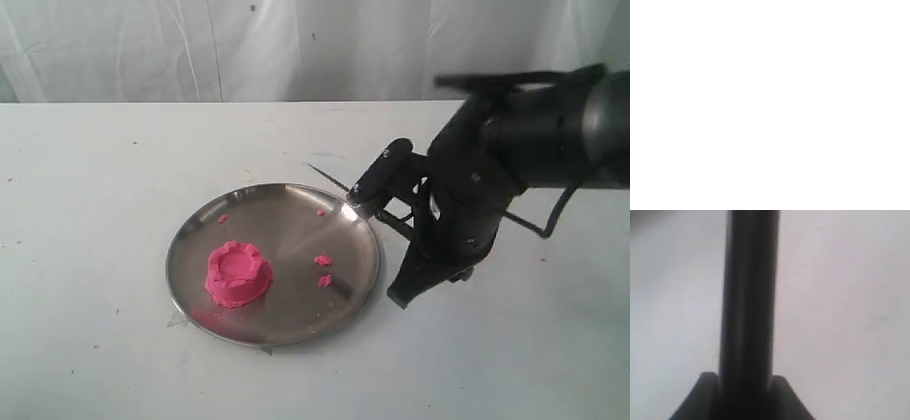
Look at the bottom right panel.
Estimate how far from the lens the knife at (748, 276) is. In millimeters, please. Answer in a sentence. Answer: From the viewpoint of this photo, the knife at (748, 276) is 108 millimeters away.
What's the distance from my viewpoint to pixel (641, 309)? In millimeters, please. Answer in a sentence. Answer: Pixel (641, 309) has a depth from the camera of 165 millimeters.
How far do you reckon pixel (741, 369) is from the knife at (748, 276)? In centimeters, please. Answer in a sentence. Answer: Measured point to point, pixel (741, 369) and the knife at (748, 276) are 2.8 centimeters apart.
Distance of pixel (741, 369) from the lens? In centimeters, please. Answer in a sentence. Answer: From where the picture was taken, pixel (741, 369) is about 10.5 centimeters away.
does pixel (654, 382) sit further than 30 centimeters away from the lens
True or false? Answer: false
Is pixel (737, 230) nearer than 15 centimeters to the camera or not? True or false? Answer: true
